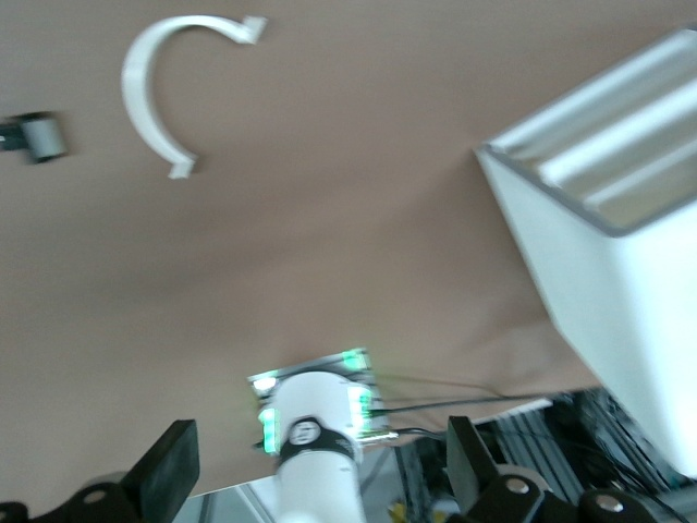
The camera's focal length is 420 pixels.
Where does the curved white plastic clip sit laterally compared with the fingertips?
left by 215 millimetres
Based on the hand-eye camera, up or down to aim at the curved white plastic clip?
up
